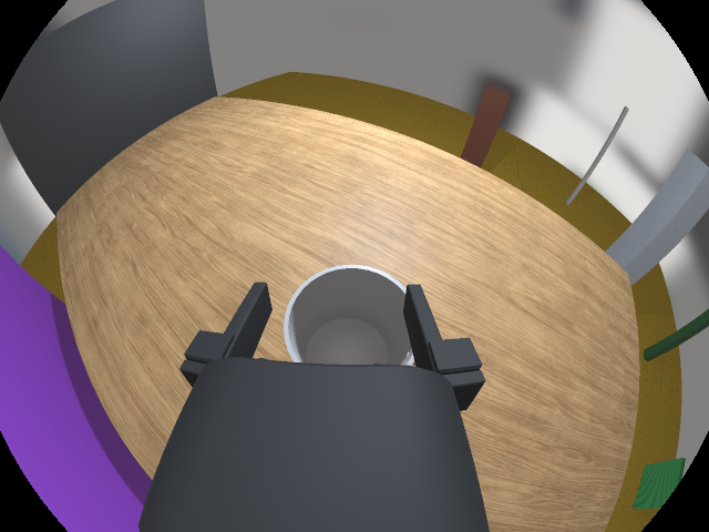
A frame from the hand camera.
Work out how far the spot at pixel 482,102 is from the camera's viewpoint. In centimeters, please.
127.0cm
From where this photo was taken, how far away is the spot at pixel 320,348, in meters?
0.228m
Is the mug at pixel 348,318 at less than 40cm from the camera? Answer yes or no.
Yes
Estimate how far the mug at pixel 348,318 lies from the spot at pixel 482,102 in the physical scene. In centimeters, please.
181.7cm
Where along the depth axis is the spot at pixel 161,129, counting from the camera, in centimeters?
54.1cm
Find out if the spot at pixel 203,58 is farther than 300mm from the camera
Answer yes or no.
Yes
